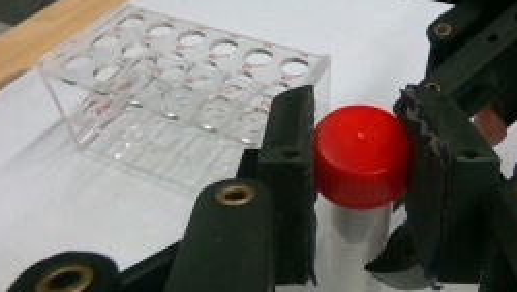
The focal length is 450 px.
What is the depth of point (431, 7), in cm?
44.3
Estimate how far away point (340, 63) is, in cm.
38.1
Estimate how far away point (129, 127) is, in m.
0.319
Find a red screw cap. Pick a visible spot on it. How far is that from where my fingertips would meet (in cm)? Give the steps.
Where the fingertips would meet: at (354, 140), depth ≈ 11.4 cm
Red screw cap: at (360, 137), depth ≈ 9.4 cm
Forward = object depth - fingertip depth = 9.4 - 11.4 = -2.0 cm
Right of the fingertips ≈ 0.0 cm
Down from the fingertips ≈ -0.2 cm
Distance = sqrt(forward^2 + right^2 + down^2) = sqrt((-2.0)^2 + 0.0^2 + (-0.2)^2) = 2.0 cm
